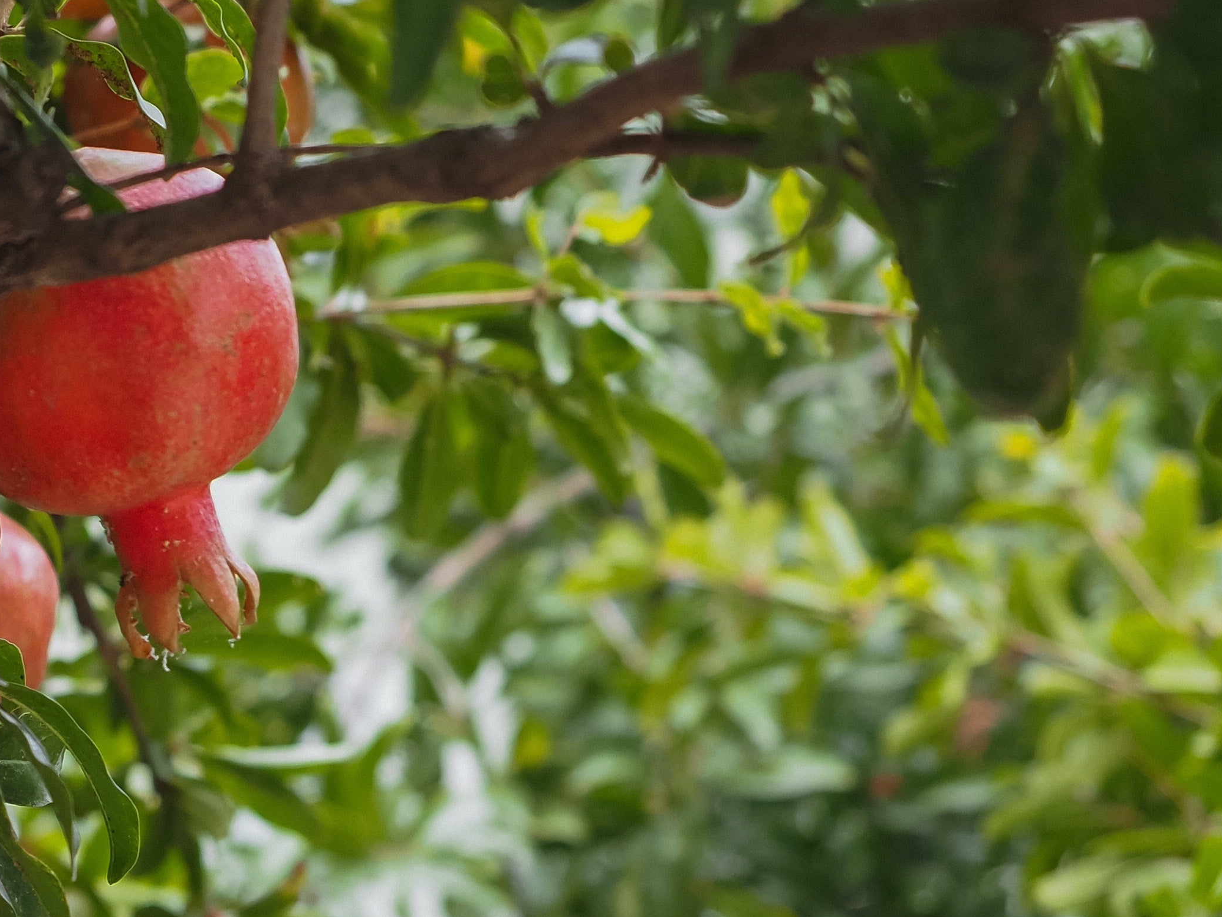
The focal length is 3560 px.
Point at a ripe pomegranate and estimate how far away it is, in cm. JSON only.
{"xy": [135, 406], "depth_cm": 83.2}
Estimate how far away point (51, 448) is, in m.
0.838
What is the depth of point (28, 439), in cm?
83.9
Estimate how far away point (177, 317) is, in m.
0.835
